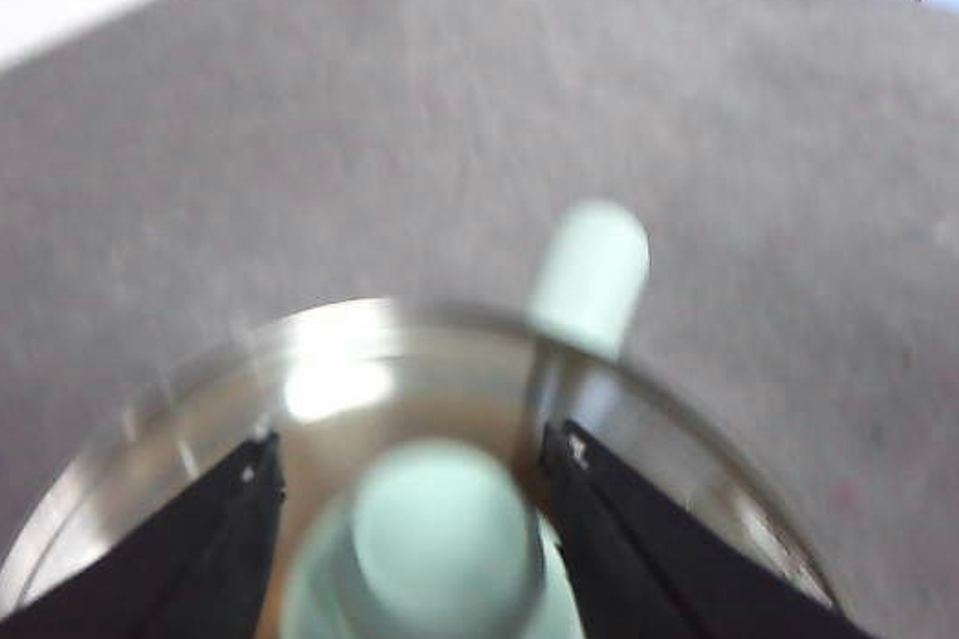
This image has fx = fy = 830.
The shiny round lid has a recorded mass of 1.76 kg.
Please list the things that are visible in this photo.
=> Shiny round lid, pale green knob, pale green handle, black gripper fingers, grey surface
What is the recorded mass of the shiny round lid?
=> 1.76 kg
Do we move right or left to line up with the lid at (187, 418)?
=> left
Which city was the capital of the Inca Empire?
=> The capital of the Inca Empire was Cusco.
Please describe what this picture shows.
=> The picture shows a blurred, close view of a shiny round lid with a pale green knob between two black gripper fingers, with a pale green handle beyond its rim and a grey surface behind.
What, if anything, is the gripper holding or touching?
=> The gripper's fingers are positioned on either side of a pale green knob, although it is unclear whether they are touching it.
